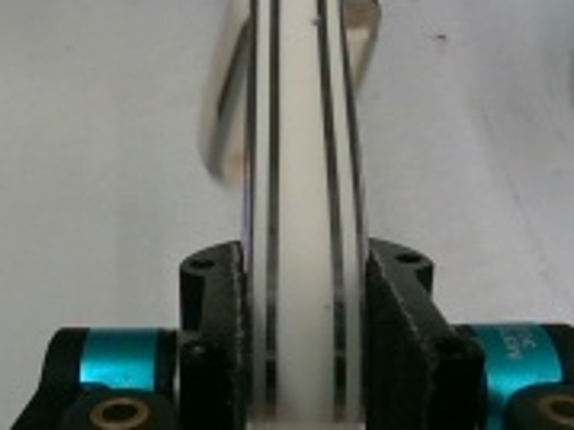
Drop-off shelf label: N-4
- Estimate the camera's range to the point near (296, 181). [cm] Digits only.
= 10.3
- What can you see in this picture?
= I can see a long white piece with dark stripes, black gripper parts with teal bands, brass-colored rings, and a blurry beige object behind them on a pale surface.
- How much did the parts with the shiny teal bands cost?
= The photo can't tell me what they cost.
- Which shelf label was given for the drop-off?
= The drop-off shelf label is N-4.
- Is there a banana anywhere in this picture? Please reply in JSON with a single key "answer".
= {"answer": "no"}
